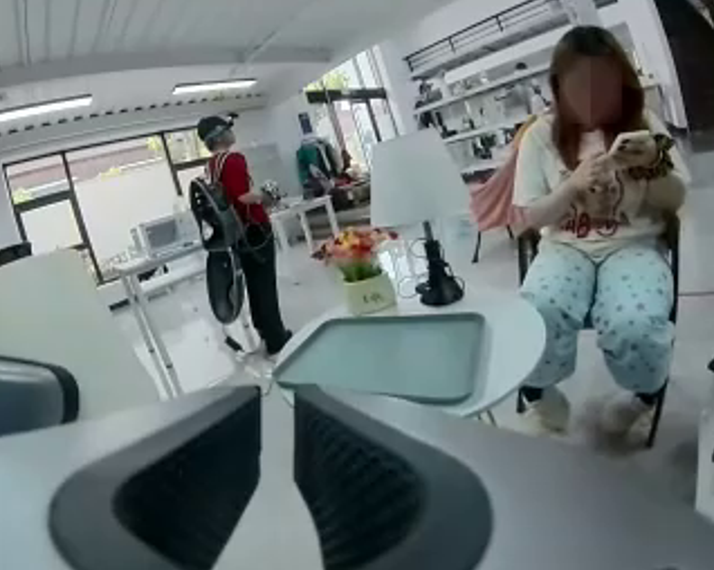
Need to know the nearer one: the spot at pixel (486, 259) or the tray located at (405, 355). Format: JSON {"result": "tray located at (405, 355)"}
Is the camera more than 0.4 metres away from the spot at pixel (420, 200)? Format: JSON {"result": true}
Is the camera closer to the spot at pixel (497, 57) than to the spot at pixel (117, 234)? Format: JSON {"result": true}
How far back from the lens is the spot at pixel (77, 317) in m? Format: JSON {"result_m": 0.11}
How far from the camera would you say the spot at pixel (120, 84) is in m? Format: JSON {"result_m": 2.80}
